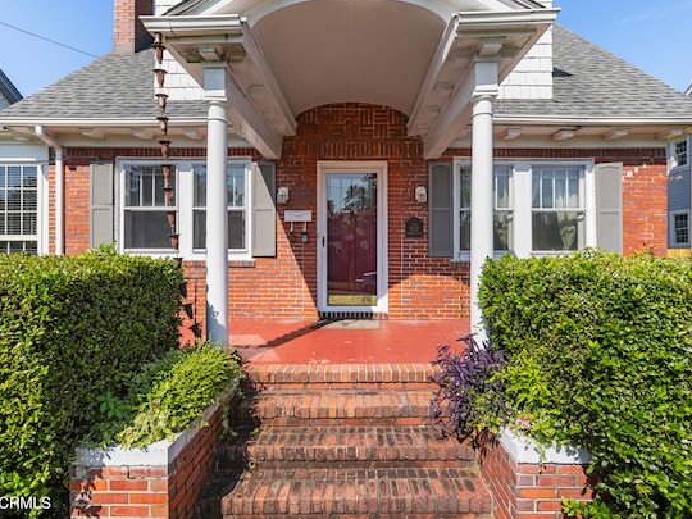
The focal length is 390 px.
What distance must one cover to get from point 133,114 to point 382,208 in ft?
11.8

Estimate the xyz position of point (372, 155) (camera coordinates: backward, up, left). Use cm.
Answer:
(-555, 148, -38)

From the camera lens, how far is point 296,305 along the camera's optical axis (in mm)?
5623

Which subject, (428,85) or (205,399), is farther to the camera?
(428,85)

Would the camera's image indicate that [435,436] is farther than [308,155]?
No

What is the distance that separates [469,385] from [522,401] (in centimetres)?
41

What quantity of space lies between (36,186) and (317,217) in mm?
4229

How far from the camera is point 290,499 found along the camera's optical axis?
239 centimetres

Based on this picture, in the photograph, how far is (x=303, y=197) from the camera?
5.61 m

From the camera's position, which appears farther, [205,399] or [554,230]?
[554,230]

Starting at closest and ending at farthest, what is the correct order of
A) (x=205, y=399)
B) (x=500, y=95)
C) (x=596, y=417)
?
(x=596, y=417)
(x=205, y=399)
(x=500, y=95)

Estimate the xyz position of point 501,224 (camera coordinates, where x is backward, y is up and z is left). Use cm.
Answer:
(-570, 51, -228)

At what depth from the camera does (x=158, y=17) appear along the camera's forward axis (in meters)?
2.95

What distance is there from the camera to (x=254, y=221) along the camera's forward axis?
18.4ft

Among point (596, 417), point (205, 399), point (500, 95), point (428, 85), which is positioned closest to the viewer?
point (596, 417)

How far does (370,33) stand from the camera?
3.70 meters

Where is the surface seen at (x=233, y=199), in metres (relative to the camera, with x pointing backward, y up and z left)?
(-5.68, 0.88, 1.63)

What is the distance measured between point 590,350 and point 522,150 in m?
4.28

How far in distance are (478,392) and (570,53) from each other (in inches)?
262

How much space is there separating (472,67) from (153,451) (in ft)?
11.8

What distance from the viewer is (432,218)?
554cm

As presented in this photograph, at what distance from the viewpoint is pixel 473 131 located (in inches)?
130

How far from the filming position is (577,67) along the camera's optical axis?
622cm
